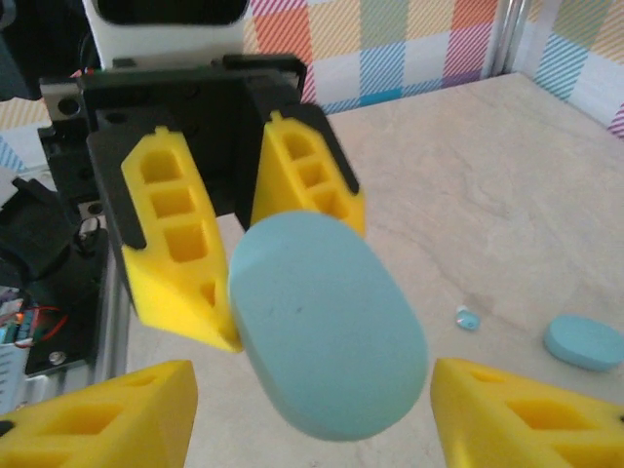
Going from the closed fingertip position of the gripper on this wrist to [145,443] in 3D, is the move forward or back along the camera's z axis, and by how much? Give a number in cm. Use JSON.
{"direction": "back", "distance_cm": 2.6}

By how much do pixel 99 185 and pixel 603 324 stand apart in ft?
1.353

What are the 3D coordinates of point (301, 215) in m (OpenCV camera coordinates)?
(-0.002, -0.005, 0.106)

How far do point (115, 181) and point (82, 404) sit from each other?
0.056 m

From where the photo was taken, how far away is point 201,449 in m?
0.329

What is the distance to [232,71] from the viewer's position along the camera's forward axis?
0.456ft

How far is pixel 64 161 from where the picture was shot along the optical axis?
132 mm

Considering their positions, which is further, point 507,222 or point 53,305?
point 507,222

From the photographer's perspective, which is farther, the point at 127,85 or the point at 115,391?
the point at 127,85

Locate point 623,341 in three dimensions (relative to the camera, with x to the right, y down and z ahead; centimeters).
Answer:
(27.4, 9.2, 33.0)

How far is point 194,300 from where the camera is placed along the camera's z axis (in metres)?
0.097

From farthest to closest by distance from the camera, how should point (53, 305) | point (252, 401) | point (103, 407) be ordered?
point (53, 305) → point (252, 401) → point (103, 407)

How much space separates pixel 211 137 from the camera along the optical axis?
0.147 metres

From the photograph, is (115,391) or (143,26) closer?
(115,391)

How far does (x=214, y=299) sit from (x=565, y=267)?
0.440 m

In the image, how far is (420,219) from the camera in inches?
19.07

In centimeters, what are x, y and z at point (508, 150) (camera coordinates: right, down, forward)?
(29.5, -12.5, 55.9)

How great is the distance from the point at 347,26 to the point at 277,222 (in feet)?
2.097

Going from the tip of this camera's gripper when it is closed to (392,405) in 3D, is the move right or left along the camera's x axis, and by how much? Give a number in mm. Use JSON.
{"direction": "right", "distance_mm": 17}

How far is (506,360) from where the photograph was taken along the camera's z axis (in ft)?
1.161

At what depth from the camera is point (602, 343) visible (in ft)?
1.085

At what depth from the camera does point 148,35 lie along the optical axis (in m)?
0.128

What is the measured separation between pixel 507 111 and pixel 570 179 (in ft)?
0.592

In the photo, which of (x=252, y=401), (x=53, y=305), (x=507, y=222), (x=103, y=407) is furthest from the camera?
(x=507, y=222)

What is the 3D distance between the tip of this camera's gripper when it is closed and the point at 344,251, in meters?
0.033

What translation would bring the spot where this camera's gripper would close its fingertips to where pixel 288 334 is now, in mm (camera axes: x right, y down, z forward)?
(-6, -13, -7)

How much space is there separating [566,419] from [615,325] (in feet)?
1.294
